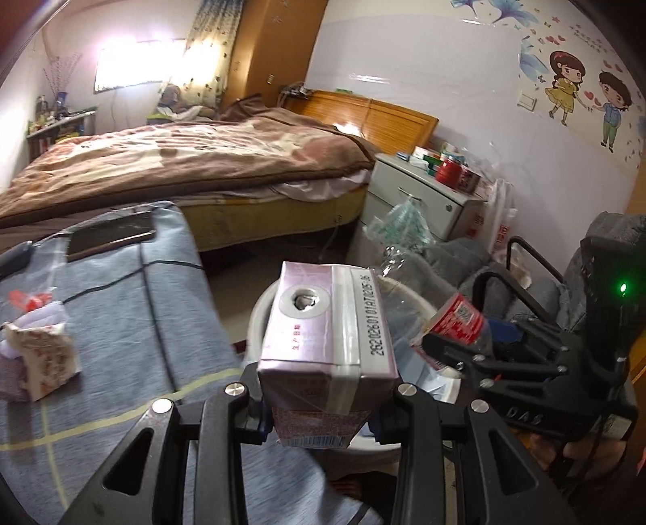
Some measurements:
Q: How far away does point 196,287 sit from the point where this was shot? No need to be exact.
A: 26 centimeters.
Q: Which one is closer up, point 470,112 or point 509,370?
A: Point 509,370.
Q: Which is closer to where the photo was taken from, point 267,159 or point 233,403?
A: Point 233,403.
Q: Can you estimate how far point 233,403 is from point 267,159? No need to be exact.
A: 89 centimeters.
Q: I want the one farther from the camera, point 506,241 or point 447,137.
A: Point 447,137.
